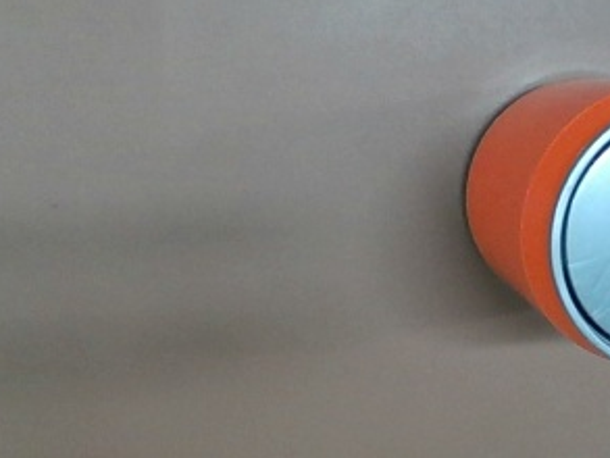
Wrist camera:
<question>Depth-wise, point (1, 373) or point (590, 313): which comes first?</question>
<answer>Point (590, 313) is closer.</answer>
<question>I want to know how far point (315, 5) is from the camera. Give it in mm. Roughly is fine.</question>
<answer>Close to 626 millimetres.</answer>
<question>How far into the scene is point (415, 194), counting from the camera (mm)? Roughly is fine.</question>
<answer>Depth: 653 millimetres.</answer>
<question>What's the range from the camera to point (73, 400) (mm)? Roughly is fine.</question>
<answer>689 millimetres, roughly.</answer>
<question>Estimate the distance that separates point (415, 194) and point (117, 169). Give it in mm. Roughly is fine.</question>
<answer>Roughly 241 millimetres.</answer>
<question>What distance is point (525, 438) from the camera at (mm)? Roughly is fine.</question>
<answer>Roughly 692 millimetres.</answer>
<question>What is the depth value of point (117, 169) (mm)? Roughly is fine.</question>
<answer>652 millimetres or so.</answer>
